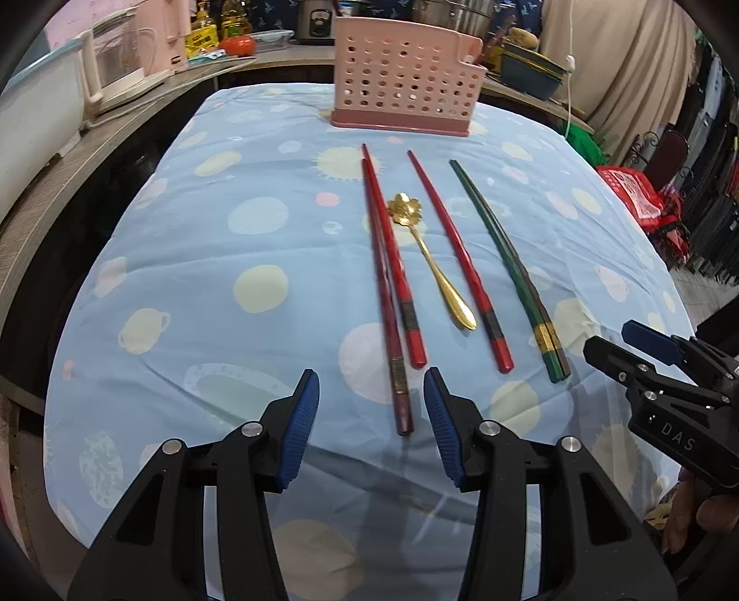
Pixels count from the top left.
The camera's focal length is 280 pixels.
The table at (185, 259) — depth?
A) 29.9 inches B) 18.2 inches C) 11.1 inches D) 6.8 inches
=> D
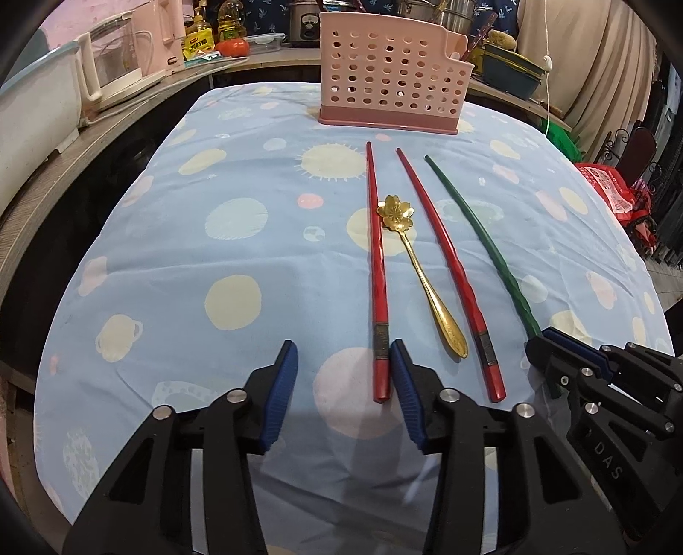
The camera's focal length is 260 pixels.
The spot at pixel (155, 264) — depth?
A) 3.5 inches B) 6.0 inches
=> B
